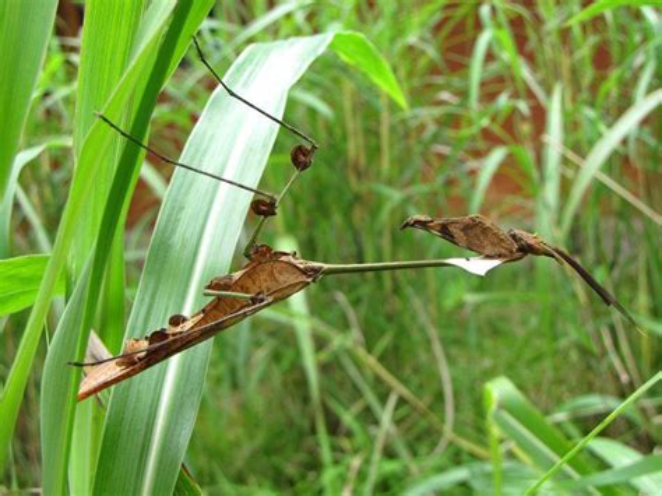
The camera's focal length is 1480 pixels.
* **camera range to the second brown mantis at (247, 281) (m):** 0.276
